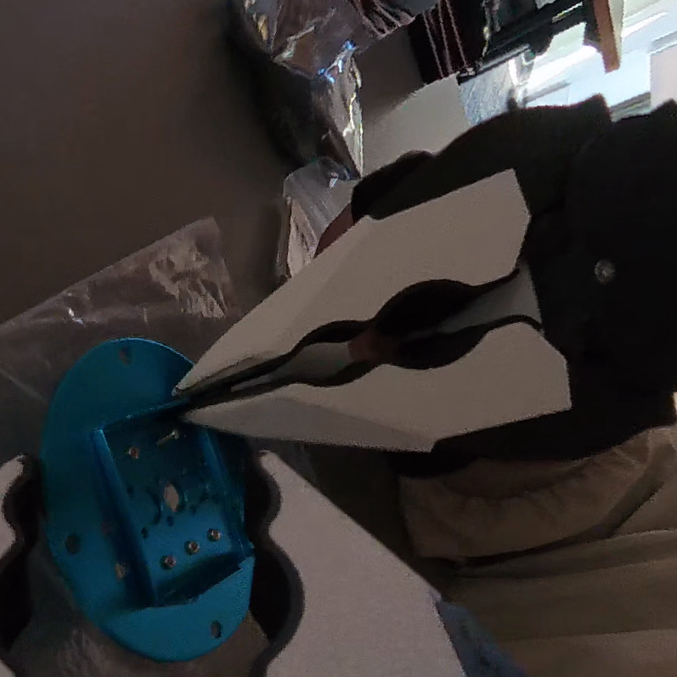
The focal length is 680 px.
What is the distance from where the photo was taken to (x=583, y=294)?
8.29 inches

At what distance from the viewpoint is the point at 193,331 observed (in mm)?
231

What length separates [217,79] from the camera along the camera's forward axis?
28.4cm

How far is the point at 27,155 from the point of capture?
0.595 ft

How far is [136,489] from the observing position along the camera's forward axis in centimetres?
14.9

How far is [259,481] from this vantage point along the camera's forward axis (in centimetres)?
12.2

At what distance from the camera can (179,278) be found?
9.07 inches

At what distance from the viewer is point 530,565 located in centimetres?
39.6
